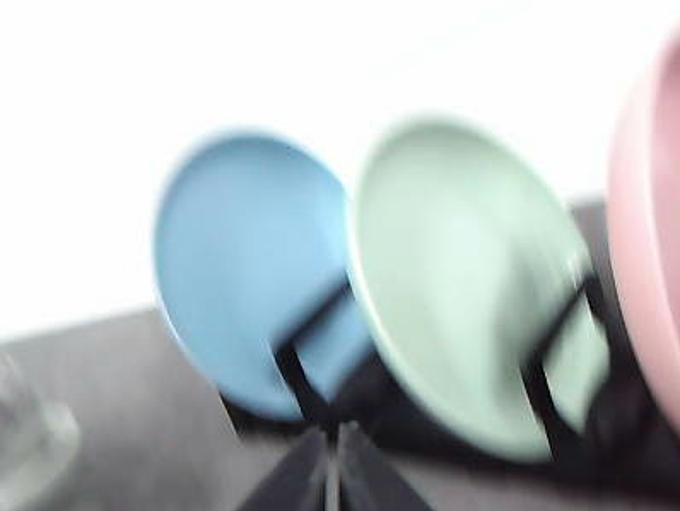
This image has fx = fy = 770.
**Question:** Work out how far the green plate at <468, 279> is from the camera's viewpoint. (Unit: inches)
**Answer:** From the viewpoint of this photo, the green plate at <468, 279> is 18.5 in away.

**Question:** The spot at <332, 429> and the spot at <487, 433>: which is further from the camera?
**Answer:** Comparing how far the spot at <332, 429> and the spot at <487, 433> are from the camera, the farther is the spot at <332, 429>.

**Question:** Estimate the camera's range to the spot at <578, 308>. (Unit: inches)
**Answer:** The spot at <578, 308> appears at a camera distance of 17.5 in.

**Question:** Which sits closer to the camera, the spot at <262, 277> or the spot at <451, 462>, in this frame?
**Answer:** Looking at the spot at <262, 277> and the spot at <451, 462>, the camera sits closer to the spot at <451, 462>.

